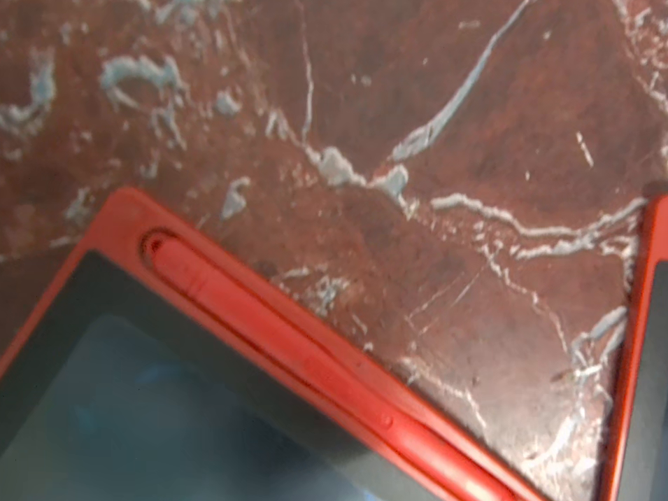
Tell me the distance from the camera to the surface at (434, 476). 11.6 cm
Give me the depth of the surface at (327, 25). 11.0 cm
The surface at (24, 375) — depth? 11.7 cm
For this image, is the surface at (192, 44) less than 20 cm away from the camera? Yes
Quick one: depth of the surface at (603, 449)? 11.6 cm
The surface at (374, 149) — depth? 11.2 cm
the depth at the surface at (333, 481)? 11.7 cm
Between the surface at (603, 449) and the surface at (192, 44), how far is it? 13.9 cm
